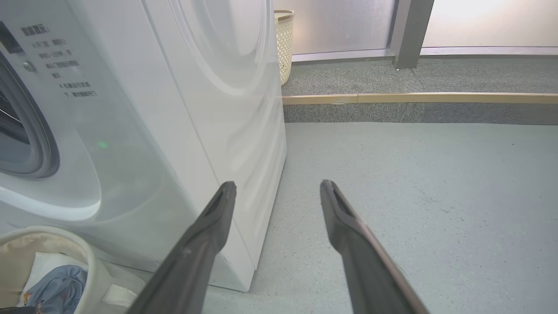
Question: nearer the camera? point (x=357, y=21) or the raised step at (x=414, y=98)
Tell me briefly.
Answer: The closer one is the raised step at (x=414, y=98).

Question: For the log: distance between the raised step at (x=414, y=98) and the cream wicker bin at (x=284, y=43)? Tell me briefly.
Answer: roughly 52.3 cm

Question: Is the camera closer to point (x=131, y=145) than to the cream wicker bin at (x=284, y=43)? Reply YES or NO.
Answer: YES.

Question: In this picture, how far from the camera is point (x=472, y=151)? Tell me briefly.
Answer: Around 69.2 cm.

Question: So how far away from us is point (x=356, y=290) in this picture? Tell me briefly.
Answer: It's roughly 7.1 cm from the lens.

